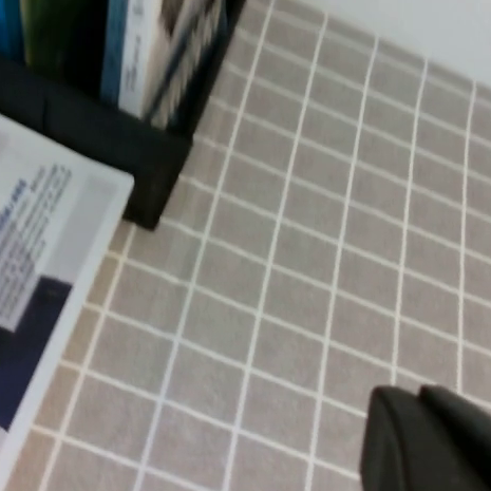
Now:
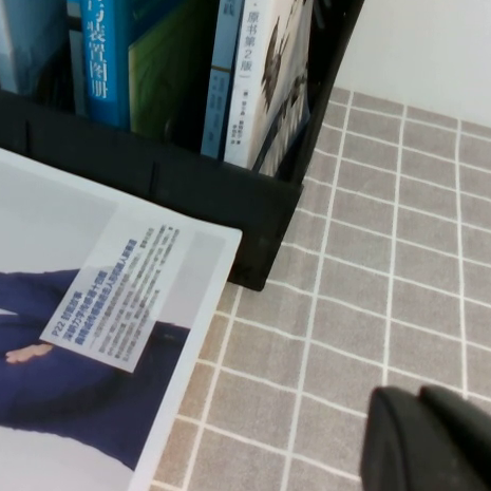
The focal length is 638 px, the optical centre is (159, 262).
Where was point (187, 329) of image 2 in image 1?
[70, 285]
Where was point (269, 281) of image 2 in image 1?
[163, 220]
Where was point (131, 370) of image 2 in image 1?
[12, 328]
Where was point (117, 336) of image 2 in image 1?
[1, 291]
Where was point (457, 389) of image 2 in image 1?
[321, 338]
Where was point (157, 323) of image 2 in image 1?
[42, 278]
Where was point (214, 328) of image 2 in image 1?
[104, 271]
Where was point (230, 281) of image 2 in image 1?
[125, 220]
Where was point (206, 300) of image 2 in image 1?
[92, 252]
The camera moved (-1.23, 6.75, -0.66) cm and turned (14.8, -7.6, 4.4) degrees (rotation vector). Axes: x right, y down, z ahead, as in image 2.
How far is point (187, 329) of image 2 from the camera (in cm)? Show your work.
Match in image 1: (70, 285)
Lens distortion: small
Corrected for the turn = (70, 285) rotated by (-14.8, 7.6, -4.4) degrees = (162, 458)
Disparity in y = 458 − 329 = 129 px
Pixels from centre = 458 − 262 = 196 px
Depth = (focal length × move down − pixels from centre × move ahead) / disparity = (638 × 6.75 − 196 × (-0.66)) / 129 = (4306.5 − (-129.36)) / 129 = 4435.86 / 129 = 34.4 cm
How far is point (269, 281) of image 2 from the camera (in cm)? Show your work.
Match in image 1: (163, 220)
Lens distortion: small
Corrected for the turn = (163, 220) rotated by (-14.8, 7.6, -4.4) degrees = (253, 383)
Disparity in y = 383 − 281 = 102 px
Pixels from centre = 383 − 262 = 121 px
Depth = (focal length × move down − pixels from centre × move ahead) / disparity = (638 × 6.75 − 121 × (-0.66)) / 102 = (4306.5 − (-79.86)) / 102 = 4386.36 / 102 = 43.0 cm
